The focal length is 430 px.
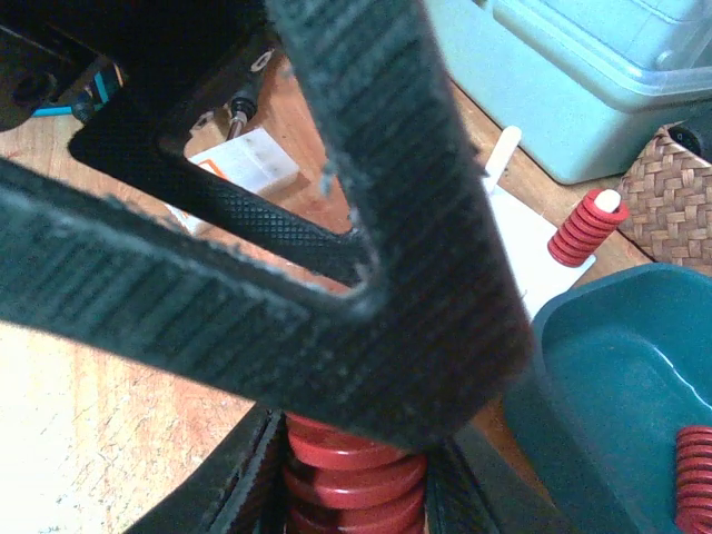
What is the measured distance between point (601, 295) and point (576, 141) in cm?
17.4

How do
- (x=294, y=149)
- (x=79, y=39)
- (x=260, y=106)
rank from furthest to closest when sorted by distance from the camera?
1. (x=260, y=106)
2. (x=294, y=149)
3. (x=79, y=39)

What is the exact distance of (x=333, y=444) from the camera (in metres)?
0.072

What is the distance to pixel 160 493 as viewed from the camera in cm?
20.1

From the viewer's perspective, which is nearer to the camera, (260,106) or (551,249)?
(551,249)

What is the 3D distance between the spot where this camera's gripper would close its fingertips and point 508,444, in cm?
18.4

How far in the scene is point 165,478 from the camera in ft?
0.673

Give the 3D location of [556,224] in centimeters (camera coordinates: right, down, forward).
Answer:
(17.7, -3.5, 37.1)

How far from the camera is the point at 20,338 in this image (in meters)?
0.235

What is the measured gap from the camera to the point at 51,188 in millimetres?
33

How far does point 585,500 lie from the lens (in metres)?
0.190

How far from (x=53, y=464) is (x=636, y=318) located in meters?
0.346

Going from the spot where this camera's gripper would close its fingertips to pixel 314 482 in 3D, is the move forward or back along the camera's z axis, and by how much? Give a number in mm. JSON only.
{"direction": "back", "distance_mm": 22}

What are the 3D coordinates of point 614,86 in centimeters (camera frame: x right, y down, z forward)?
(19.3, -13.1, 31.4)

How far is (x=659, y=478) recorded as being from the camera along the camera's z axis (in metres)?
0.241

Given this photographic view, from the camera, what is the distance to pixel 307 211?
332mm

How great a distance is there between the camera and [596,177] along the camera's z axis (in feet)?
1.329

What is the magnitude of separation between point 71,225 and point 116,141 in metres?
0.075

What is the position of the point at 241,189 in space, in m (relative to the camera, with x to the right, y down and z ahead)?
(-0.025, -0.017, 0.098)

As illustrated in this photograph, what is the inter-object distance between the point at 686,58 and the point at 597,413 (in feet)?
0.858

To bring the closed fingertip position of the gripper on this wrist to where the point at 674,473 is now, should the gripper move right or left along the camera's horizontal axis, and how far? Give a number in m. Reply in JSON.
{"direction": "right", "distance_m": 0.182}

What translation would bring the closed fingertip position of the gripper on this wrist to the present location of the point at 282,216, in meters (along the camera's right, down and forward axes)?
(-0.017, -0.044, 0.002)

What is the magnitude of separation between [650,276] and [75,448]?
1.079 ft

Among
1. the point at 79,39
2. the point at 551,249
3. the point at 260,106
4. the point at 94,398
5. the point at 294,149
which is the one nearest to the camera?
the point at 79,39

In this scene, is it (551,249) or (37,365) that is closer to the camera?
(37,365)

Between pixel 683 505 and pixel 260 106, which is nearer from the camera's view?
pixel 683 505
